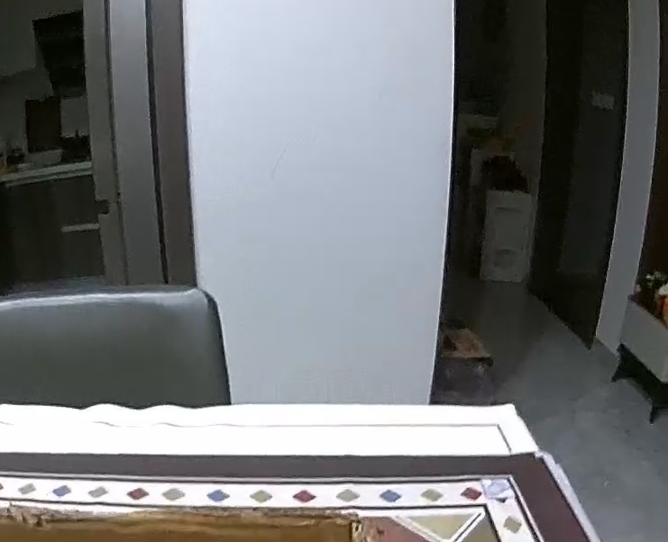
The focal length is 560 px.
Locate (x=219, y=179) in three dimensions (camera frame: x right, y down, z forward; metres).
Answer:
(-0.252, -0.214, 1.243)

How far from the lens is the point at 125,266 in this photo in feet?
4.952

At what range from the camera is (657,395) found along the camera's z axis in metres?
1.968

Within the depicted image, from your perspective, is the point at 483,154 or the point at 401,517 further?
the point at 483,154

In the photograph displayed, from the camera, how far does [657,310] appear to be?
1.990 metres

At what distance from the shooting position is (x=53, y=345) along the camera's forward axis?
0.589 m

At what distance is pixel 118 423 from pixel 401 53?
1001mm

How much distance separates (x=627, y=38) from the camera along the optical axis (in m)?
2.178

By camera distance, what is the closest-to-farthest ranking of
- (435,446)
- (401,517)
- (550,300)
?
(401,517)
(435,446)
(550,300)

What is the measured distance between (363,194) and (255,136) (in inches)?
10.79

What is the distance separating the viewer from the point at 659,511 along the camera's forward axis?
4.688 ft

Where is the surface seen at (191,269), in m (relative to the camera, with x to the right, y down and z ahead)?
(-0.337, -0.010, 1.309)

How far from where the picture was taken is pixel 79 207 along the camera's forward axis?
3.125 m

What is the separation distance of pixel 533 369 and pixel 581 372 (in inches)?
9.44

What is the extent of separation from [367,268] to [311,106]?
1.319ft

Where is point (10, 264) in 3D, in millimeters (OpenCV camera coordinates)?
(-2038, -146, 3154)

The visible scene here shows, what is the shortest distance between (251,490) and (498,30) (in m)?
3.870

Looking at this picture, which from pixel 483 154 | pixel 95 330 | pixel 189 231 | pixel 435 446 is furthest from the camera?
pixel 483 154

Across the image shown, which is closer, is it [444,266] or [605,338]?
[444,266]

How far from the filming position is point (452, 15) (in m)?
1.167

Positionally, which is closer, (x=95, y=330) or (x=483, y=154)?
(x=95, y=330)

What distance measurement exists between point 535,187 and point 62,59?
3.038 m

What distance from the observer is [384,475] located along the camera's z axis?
1.521ft
